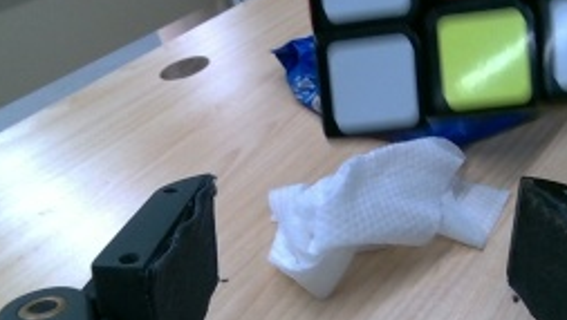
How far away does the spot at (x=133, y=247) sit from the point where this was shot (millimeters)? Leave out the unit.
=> 74
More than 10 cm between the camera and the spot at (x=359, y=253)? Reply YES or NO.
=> YES
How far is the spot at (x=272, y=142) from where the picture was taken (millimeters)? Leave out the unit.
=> 330
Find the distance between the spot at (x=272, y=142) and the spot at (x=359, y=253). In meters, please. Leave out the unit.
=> 0.125
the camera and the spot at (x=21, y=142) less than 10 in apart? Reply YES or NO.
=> NO
